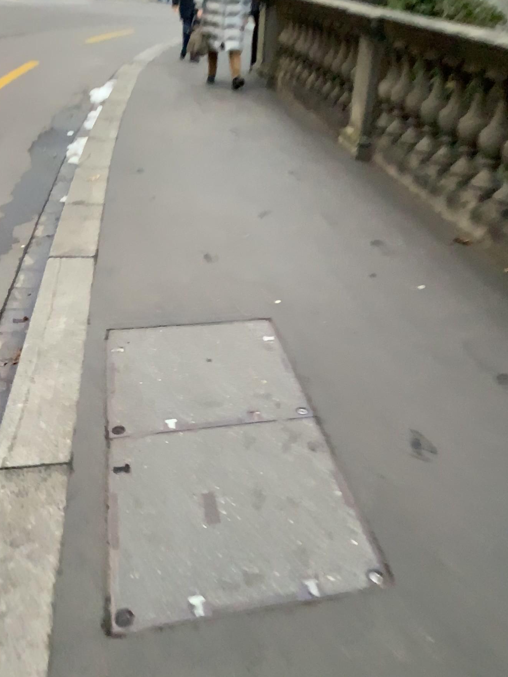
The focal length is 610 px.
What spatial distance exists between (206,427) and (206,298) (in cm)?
93

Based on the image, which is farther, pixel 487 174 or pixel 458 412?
pixel 487 174

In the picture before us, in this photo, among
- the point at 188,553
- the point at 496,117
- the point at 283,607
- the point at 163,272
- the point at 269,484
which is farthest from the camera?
the point at 496,117

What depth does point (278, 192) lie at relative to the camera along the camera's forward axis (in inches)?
164

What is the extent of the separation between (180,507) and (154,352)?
832 mm

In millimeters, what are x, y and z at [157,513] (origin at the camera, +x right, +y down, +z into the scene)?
(-278, 503, 1748)

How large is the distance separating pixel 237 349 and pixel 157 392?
0.43 metres

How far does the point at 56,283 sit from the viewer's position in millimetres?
2939

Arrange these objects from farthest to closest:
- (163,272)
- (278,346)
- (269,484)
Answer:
(163,272) > (278,346) > (269,484)

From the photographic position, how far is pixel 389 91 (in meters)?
4.54

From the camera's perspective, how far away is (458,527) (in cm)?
174

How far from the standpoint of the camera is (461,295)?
3001 millimetres

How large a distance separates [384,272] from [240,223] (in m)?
0.96

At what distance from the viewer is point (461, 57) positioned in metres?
3.57

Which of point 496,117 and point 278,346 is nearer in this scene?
point 278,346

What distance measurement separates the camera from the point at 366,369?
2414mm

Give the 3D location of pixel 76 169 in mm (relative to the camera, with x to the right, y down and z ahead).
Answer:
(-1321, -1266, 4500)

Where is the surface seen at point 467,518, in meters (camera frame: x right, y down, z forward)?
(0.62, 0.52, 1.77)

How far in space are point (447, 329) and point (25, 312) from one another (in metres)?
1.93

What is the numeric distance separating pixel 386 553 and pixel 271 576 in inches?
12.8

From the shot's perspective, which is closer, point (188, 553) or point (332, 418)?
point (188, 553)

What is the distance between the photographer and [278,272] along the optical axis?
313cm

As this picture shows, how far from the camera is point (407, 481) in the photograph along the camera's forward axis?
6.21ft
